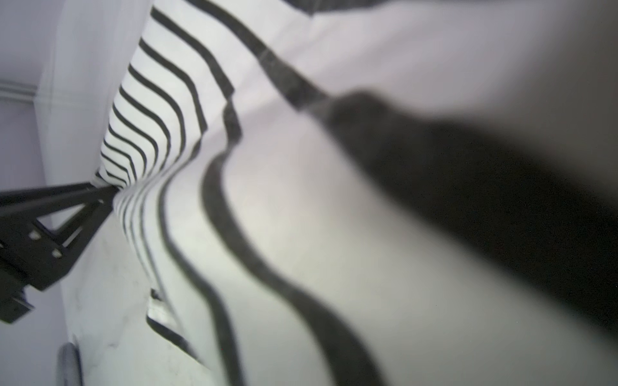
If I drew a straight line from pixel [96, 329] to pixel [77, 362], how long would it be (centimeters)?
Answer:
19.7 centimeters
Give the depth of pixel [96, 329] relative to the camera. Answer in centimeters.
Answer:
33.9 centimeters
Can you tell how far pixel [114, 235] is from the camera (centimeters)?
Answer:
25.2 centimeters
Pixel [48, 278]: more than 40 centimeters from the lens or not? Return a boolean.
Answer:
false
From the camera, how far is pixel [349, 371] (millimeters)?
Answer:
80 millimeters
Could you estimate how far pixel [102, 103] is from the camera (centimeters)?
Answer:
23.8 centimeters
